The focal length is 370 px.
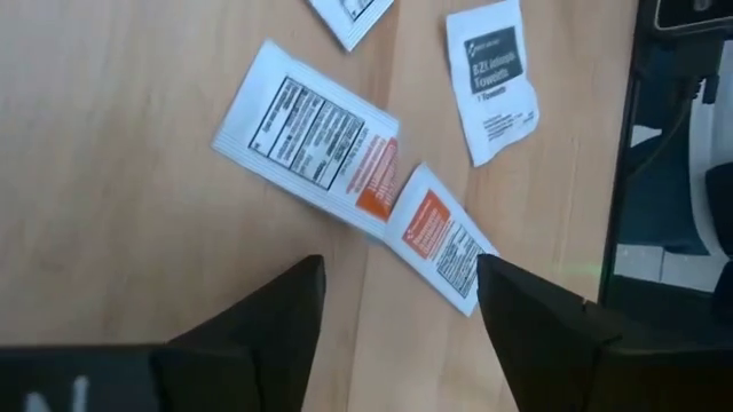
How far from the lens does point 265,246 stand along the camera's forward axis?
0.100 meters

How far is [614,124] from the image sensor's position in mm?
230

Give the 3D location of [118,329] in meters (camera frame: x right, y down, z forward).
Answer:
(-0.055, 0.026, 0.081)

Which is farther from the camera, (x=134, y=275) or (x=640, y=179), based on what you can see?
(x=640, y=179)

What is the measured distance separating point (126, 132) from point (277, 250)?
45 millimetres

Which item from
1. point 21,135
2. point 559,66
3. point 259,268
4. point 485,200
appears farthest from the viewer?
point 559,66

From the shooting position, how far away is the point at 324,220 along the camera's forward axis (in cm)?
11.0

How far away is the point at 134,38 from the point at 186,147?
2.4 cm

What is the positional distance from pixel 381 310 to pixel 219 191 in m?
0.067

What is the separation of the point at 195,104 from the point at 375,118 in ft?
0.168

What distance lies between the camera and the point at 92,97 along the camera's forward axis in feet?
0.245

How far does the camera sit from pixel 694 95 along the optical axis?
8.79 inches

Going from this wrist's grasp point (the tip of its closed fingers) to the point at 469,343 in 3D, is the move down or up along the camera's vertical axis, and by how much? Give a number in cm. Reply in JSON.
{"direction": "down", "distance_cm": 3.8}

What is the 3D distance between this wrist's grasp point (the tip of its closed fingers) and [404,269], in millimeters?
22

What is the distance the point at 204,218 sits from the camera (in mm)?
90

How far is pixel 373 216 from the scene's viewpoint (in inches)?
4.62

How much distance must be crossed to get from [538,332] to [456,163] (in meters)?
0.082

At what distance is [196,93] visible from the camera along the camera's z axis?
0.086 m

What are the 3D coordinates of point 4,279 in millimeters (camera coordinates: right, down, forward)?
(-69, 13, 69)

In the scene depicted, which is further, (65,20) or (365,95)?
(365,95)

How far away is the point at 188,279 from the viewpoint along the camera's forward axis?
89 mm

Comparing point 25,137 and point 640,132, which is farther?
point 640,132

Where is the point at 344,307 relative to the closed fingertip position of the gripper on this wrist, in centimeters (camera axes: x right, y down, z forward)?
(-1.8, 1.2, 0.8)

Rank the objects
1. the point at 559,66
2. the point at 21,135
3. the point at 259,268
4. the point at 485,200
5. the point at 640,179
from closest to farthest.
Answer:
the point at 21,135
the point at 259,268
the point at 485,200
the point at 559,66
the point at 640,179

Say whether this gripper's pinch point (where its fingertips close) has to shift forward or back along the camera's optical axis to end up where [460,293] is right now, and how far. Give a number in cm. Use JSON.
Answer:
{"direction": "forward", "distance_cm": 4.1}

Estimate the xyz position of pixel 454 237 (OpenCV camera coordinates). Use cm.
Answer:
(3.3, 1.1, 14.5)

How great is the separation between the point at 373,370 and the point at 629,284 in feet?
0.743
